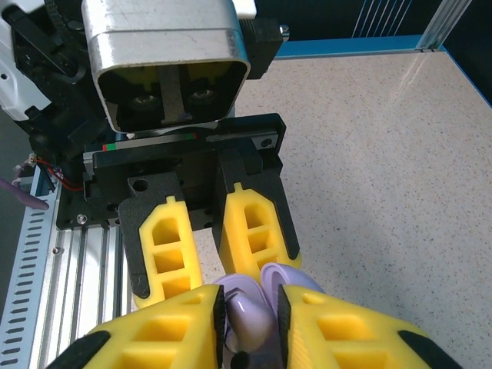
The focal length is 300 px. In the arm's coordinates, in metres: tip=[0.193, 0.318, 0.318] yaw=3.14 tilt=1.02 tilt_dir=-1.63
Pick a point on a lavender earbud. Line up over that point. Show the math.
Lavender earbud: at (250, 321)
Spot straight below the gripper: (250, 302)
Error right in the picture ≈ 0.000 m
Error up in the picture ≈ -0.006 m
Picture right, in the arm's axes = (cos(yaw), sin(yaw)) = (cos(3.14), sin(3.14)) = (-1.000, 0.002)
Picture up, in the arm's axes = (-sin(yaw), cos(yaw)) = (-0.002, -1.000)
Move = error right × picture right + error up × picture up = 0.000 × (-1.000, 0.002) + (-0.006) × (-0.002, -1.000) = (0.000, 0.006) m
Goal = tip + move = (0.193, 0.318) + (0.000, 0.006) = (0.193, 0.324) m
Length of the move = √(0.000² + 0.006²) = 0.006 m
Lined up before the move (within 0.02 m)? 0.006 < 0.02, so yes
